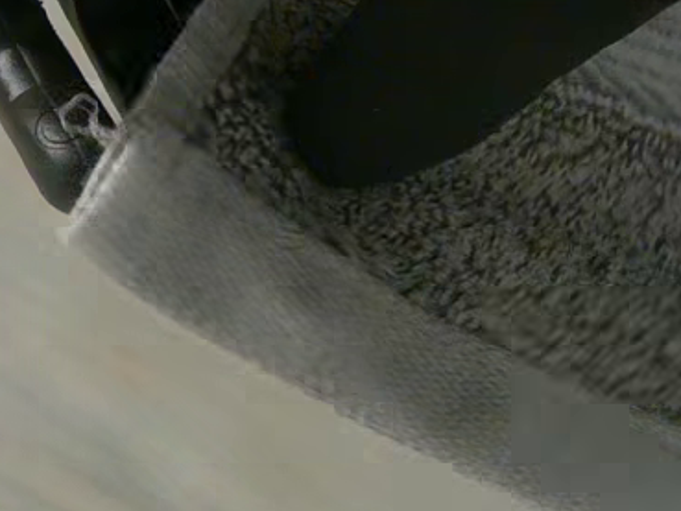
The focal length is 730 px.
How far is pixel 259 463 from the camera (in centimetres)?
53.0

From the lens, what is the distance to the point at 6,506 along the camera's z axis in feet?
1.706

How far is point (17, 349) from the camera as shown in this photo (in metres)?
0.513

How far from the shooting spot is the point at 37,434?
51.8 cm

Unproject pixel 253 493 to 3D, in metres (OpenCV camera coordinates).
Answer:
(-0.064, 0.171, 0.531)

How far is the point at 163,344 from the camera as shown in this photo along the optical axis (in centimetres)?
52.0

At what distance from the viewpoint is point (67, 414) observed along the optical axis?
519mm

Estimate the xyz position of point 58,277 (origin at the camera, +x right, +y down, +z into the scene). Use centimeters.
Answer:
(-20.5, 1.6, 51.2)

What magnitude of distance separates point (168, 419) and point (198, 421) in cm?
2.1

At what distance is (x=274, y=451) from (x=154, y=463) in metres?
0.087

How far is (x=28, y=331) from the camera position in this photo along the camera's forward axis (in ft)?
1.682

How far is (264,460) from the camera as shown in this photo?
0.531 meters

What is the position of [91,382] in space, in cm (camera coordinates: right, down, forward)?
(-18.1, 9.2, 51.9)

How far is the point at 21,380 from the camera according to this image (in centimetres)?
51.5
